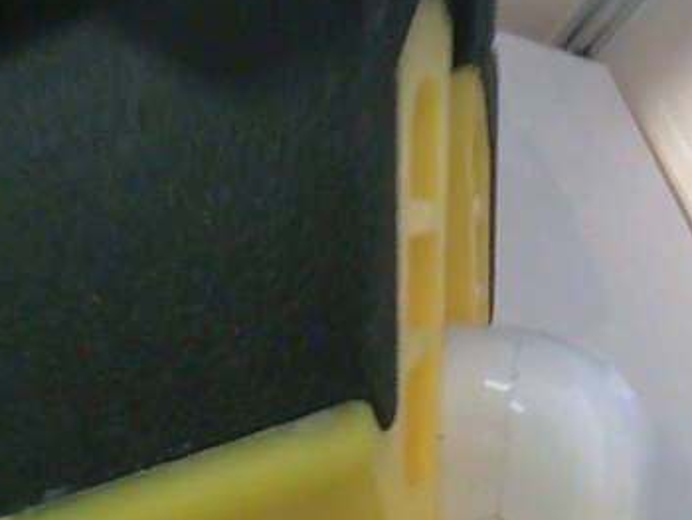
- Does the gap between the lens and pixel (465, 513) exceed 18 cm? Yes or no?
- no
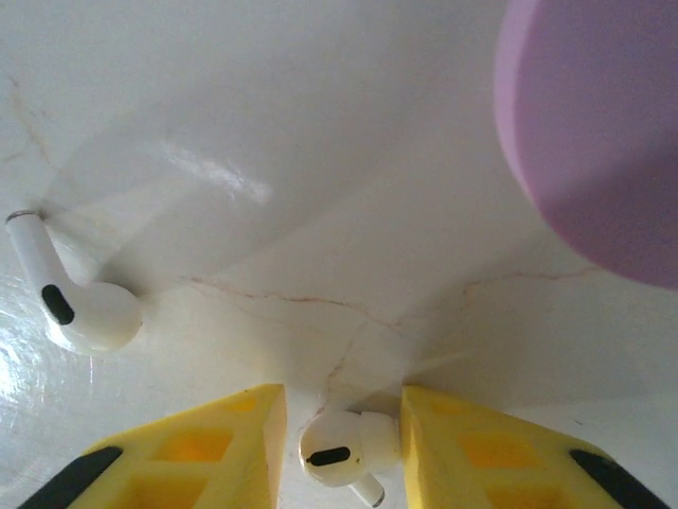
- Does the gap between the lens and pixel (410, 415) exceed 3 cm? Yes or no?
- yes
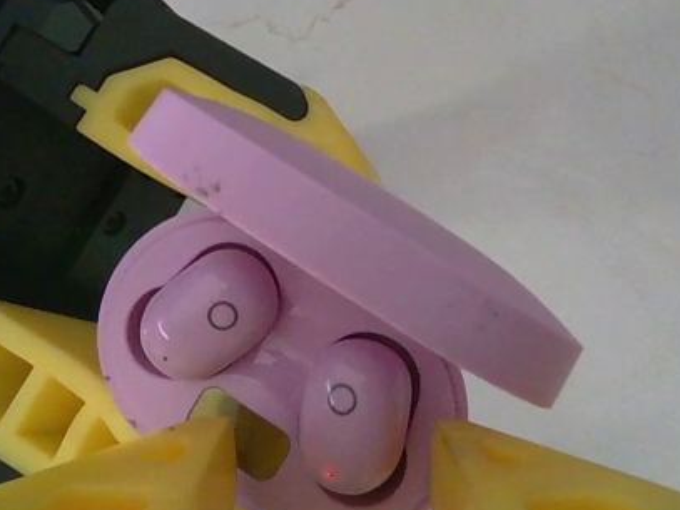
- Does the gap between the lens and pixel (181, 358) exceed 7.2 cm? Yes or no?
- yes
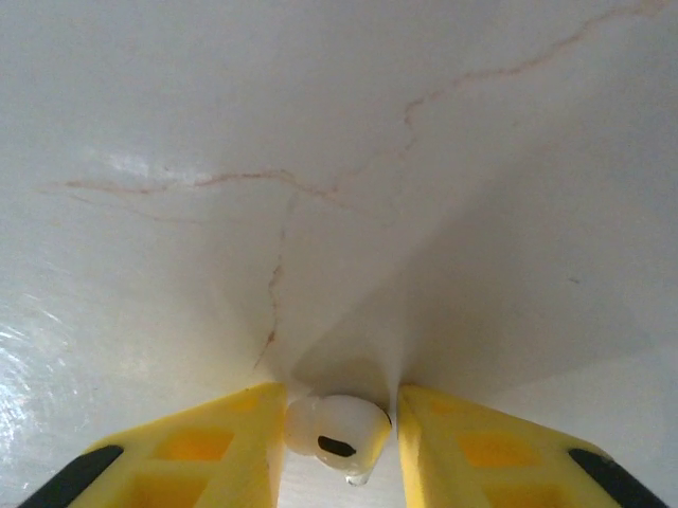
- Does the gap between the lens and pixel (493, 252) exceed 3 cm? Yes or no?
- yes
